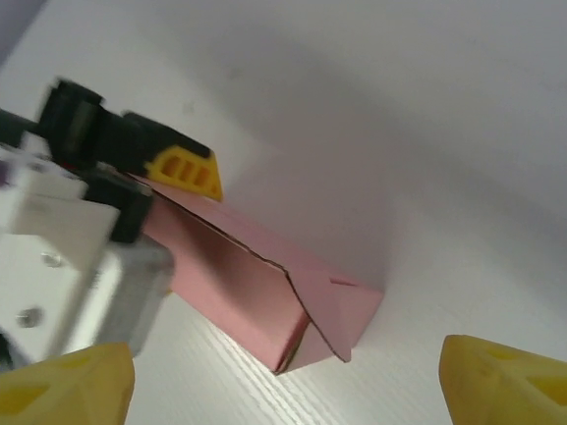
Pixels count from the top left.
### Quick one: depth of the spot at (346, 397) in cm? Answer in a sentence.
From the lens, the spot at (346, 397) is about 23.3 cm away.

### Need depth of the spot at (476, 166) from the camera. Answer in cm. Answer in a sentence.
In this image, the depth of the spot at (476, 166) is roughly 23.2 cm.

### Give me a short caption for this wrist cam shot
Open pink box on a pale surface

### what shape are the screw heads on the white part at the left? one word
Round

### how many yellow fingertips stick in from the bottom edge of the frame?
There are two.

### How far does the camera sit from the box located at (256, 287) in cm? Tell me briefly.
The depth of the box located at (256, 287) is 15.5 cm.

